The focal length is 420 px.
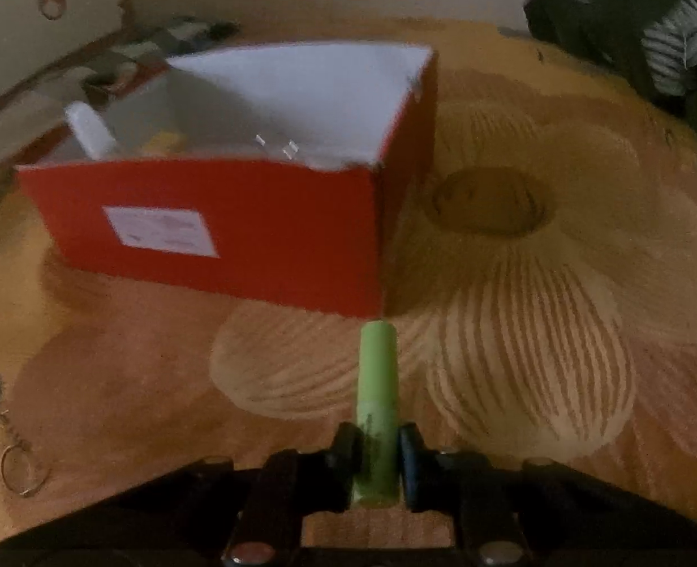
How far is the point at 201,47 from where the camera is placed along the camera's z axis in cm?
90.9

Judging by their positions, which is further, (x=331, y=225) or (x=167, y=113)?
(x=167, y=113)

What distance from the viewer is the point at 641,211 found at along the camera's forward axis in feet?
0.966

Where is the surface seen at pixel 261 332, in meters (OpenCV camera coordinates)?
(-0.051, 0.028, 0.240)

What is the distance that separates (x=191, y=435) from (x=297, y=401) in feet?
0.189

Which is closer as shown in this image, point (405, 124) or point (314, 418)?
point (314, 418)

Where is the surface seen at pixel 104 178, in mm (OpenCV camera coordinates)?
(-144, -65, 214)

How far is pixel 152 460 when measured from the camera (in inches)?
7.11

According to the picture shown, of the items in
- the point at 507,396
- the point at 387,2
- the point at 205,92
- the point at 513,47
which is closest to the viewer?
the point at 507,396

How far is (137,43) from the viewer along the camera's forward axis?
0.812m

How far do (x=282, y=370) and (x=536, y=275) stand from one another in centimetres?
16.6

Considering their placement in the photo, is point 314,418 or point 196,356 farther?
point 196,356

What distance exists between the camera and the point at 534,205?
0.303 m

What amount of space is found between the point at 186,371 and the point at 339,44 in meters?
0.289

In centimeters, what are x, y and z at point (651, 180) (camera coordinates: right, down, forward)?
(29.5, -11.3, 33.1)

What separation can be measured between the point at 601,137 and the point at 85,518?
519 millimetres

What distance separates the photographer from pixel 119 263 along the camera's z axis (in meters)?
0.278

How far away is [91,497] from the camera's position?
0.163m

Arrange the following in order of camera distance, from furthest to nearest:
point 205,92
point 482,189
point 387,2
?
point 387,2, point 205,92, point 482,189

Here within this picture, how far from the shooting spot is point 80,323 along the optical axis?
25.6 cm

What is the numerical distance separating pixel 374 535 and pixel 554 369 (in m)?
0.124

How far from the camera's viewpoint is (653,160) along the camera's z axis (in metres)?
0.362

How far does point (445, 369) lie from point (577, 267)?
0.124 m
